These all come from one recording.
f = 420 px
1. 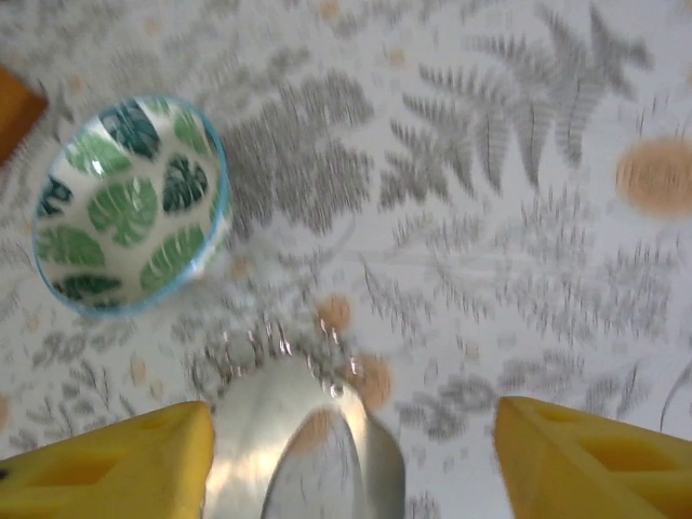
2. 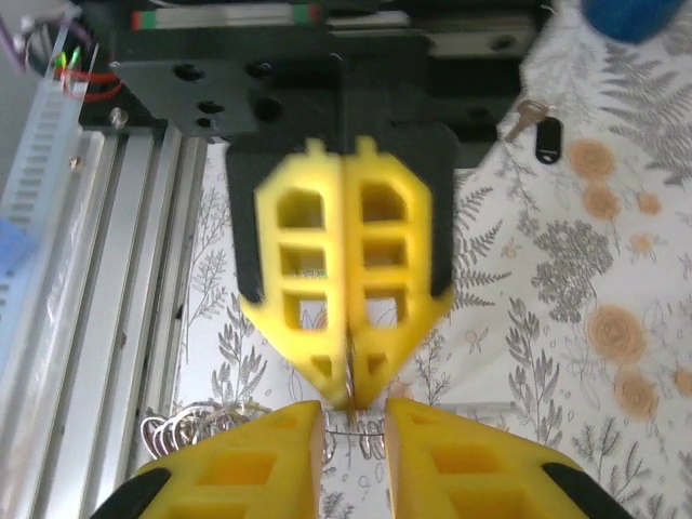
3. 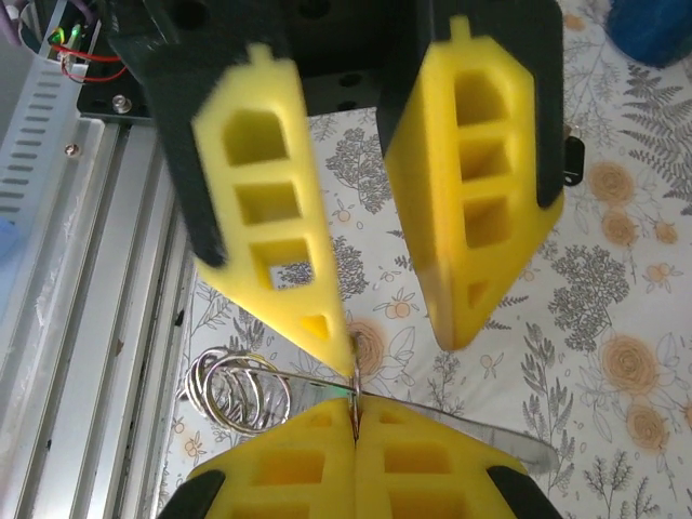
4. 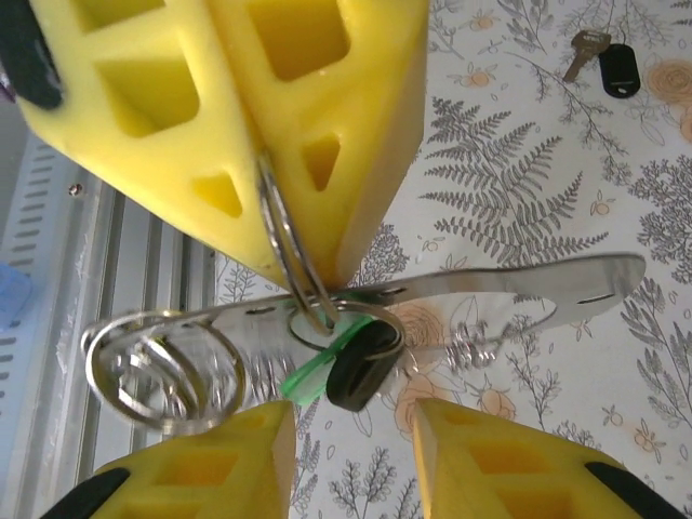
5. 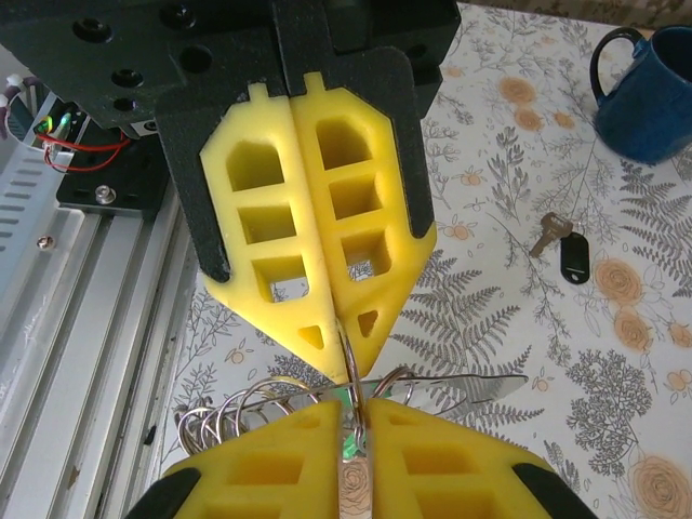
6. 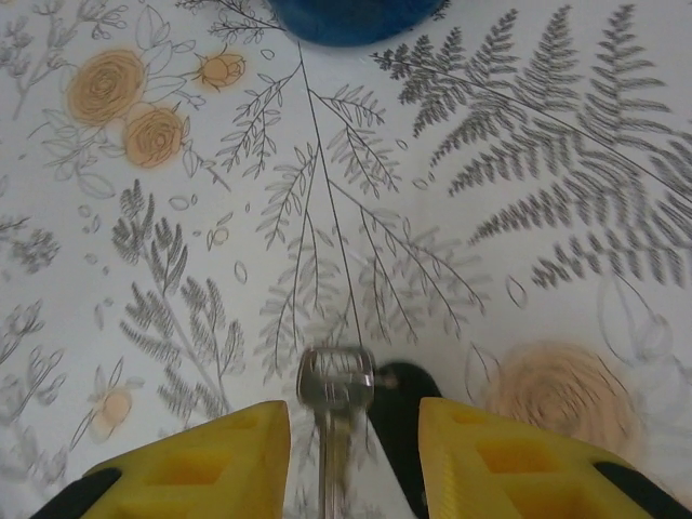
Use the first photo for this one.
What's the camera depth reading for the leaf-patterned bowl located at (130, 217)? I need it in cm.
~26.8 cm

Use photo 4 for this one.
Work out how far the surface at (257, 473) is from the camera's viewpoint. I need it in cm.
~6.4 cm

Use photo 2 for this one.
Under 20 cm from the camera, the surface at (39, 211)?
no

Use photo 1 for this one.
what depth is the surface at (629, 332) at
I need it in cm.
~18.6 cm

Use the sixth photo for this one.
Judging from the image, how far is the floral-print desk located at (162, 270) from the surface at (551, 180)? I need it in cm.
~13.7 cm

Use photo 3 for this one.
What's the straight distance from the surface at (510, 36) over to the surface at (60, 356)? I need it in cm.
~30.4 cm

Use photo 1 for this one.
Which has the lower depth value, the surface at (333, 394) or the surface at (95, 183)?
the surface at (333, 394)

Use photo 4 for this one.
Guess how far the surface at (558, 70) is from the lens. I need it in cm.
~29.7 cm

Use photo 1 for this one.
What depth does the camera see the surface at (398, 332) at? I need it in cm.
~21.6 cm

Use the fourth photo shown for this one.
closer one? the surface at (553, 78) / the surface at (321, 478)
the surface at (321, 478)

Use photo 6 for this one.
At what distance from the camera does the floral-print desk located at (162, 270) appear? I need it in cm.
~15.3 cm

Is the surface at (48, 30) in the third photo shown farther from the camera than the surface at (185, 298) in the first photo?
yes

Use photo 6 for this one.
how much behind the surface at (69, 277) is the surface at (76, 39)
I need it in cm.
~3.8 cm

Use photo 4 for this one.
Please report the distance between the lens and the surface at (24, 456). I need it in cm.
~23.3 cm

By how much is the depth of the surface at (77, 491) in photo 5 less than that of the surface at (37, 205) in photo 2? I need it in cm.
10.1 cm

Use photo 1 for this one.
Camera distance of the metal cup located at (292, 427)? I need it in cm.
~22.0 cm

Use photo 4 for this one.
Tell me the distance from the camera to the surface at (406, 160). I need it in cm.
~6.4 cm

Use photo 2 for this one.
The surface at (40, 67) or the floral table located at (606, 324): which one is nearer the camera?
the floral table located at (606, 324)

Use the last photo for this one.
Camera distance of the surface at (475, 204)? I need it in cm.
~13.7 cm

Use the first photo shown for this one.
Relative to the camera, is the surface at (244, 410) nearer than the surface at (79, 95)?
yes

